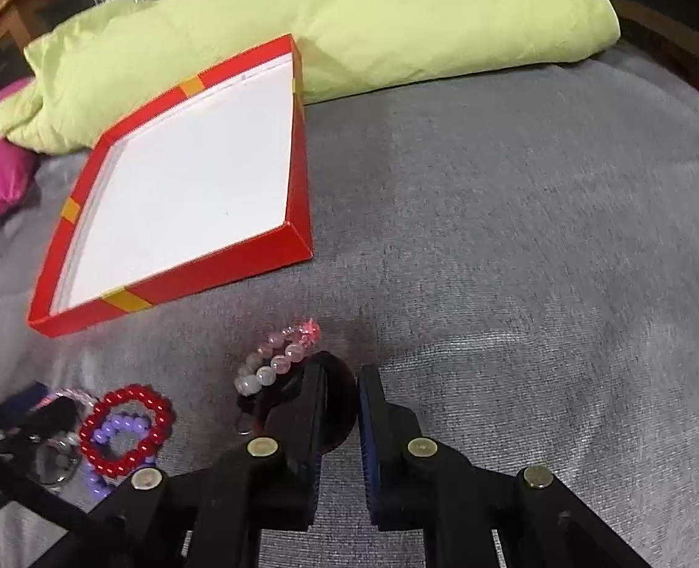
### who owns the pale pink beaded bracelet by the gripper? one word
Unknown

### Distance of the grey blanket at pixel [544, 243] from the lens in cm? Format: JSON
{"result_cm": 18.8}

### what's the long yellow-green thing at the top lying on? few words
the grey fabric

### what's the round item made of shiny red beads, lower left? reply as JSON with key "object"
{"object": "beaded bracelet"}

